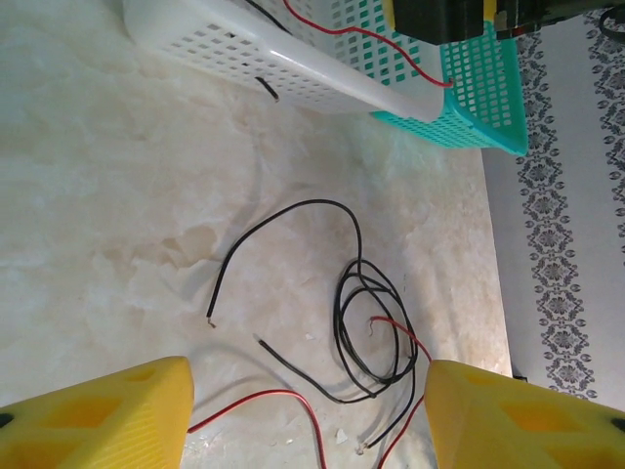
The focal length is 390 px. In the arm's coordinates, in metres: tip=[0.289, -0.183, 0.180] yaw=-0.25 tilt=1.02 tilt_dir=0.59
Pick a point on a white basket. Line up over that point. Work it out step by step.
White basket: at (315, 70)
Where the gripper would land: (81, 349)
Error right in the image ≈ 0.064 m
Error up in the image ≈ 0.149 m
Image right, in the arm's axes = (cos(yaw), sin(yaw)) = (cos(-0.25), sin(-0.25)) = (0.969, -0.247)
Image up, in the arm's axes = (-sin(yaw), cos(yaw)) = (0.247, 0.969)
Move = error right × image right + error up × image up = 0.064 × (0.969, -0.247) + 0.149 × (0.247, 0.969) = (0.099, 0.129) m
Target = tip + move = (0.289, -0.183) + (0.099, 0.129) = (0.388, -0.054) m
Distance to move = √(0.099² + 0.129²) = 0.163 m
Lined up already (within 0.02 m)? 0.163 ≥ 0.02, so no
